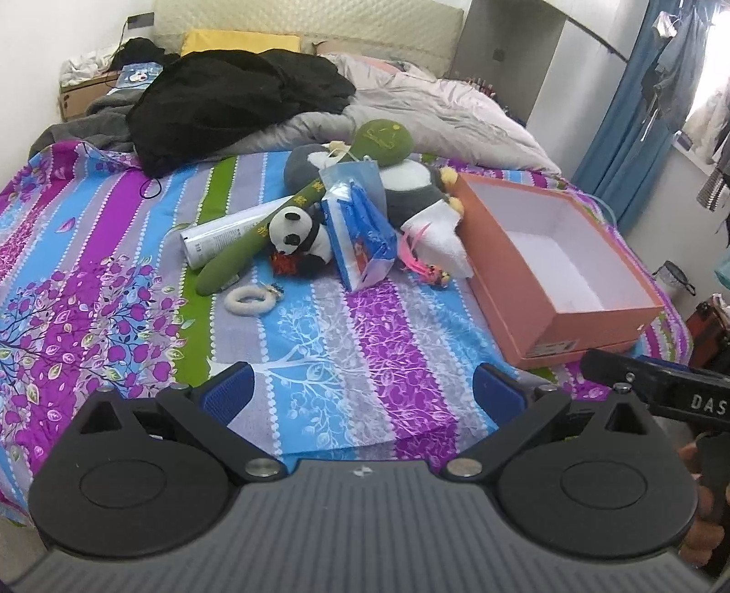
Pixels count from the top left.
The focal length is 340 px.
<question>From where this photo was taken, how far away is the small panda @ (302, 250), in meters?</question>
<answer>0.462 m</answer>
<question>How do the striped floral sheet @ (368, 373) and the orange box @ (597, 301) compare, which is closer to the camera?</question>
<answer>the striped floral sheet</answer>
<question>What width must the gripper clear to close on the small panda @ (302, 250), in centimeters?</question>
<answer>7.7 cm</answer>
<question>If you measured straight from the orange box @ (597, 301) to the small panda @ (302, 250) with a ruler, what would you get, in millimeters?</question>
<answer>574 mm</answer>
